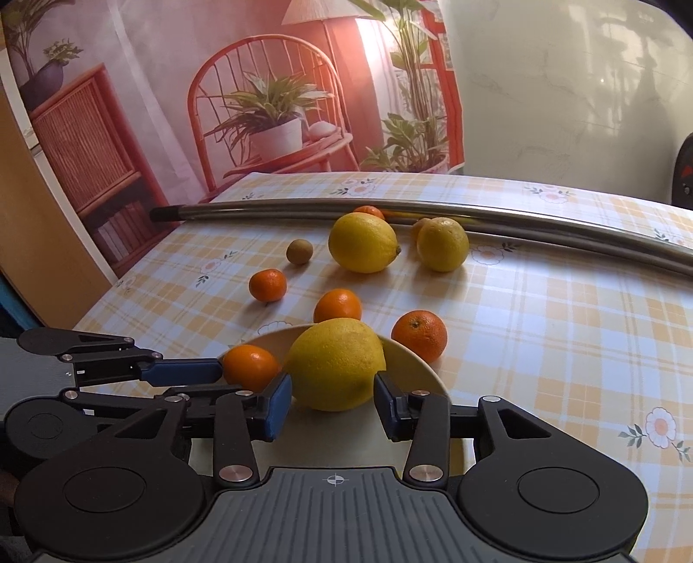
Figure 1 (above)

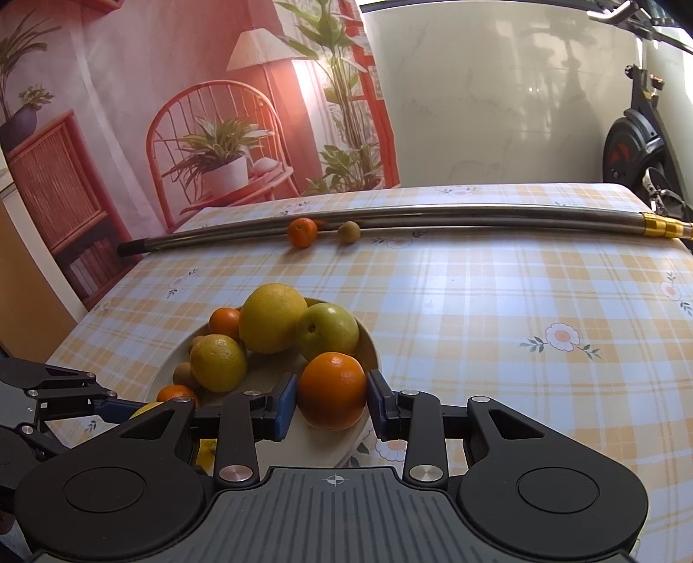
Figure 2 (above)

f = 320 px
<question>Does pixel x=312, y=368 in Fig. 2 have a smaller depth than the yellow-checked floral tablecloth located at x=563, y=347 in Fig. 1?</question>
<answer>yep</answer>
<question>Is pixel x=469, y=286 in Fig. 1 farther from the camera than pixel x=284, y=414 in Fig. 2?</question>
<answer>yep</answer>
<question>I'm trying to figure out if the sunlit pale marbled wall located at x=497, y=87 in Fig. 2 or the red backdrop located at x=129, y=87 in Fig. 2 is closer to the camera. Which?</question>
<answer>the red backdrop</answer>
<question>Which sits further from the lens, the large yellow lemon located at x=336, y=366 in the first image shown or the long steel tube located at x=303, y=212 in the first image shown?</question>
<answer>the long steel tube</answer>
